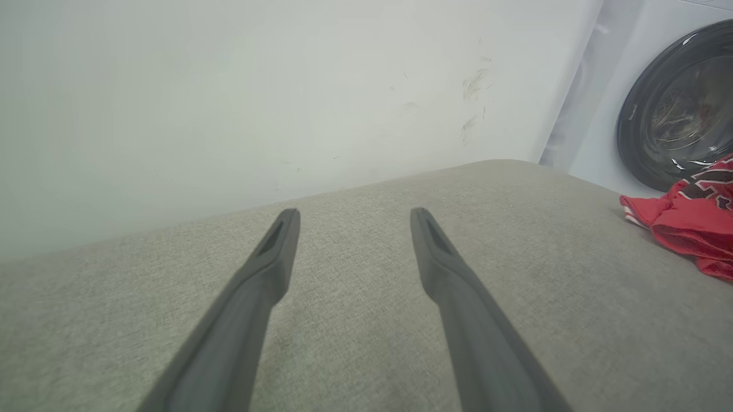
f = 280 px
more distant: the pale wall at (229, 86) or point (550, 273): pale wall at (229, 86)
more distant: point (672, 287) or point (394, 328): point (672, 287)
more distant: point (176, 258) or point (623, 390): point (176, 258)
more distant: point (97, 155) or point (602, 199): point (602, 199)
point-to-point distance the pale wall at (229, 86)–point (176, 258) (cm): 24
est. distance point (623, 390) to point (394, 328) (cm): 12
